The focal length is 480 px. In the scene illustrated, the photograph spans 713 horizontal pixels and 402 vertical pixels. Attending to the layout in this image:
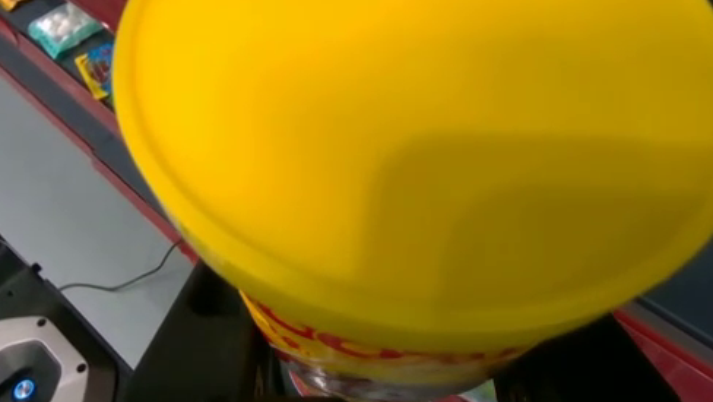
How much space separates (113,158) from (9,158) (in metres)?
0.41

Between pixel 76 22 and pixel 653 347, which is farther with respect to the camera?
pixel 76 22

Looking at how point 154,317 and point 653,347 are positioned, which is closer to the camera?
point 653,347

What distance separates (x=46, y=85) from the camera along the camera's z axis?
4.666 feet

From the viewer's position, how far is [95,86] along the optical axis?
875mm

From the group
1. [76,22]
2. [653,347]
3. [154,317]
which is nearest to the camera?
[653,347]

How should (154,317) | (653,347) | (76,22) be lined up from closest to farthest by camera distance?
(653,347) → (76,22) → (154,317)

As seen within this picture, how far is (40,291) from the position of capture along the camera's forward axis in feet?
1.36

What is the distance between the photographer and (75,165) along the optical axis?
1.38 meters

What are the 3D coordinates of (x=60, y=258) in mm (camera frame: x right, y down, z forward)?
(-804, 156, 1269)

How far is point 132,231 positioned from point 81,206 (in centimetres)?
19.0

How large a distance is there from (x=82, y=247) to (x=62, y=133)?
0.40 m

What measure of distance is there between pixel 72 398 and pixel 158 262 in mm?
929

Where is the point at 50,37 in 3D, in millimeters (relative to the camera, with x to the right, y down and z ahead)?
(-617, -330, 930)

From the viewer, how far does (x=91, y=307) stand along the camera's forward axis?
1.22 meters

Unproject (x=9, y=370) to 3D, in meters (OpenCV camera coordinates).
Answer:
(-0.284, 0.139, 0.381)

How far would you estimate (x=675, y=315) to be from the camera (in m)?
0.23

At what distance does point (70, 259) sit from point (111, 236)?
0.408ft

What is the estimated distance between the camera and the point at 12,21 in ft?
3.29

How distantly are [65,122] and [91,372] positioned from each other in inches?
48.20

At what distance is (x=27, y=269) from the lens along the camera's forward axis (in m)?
0.43

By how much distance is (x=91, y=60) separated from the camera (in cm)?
88.4
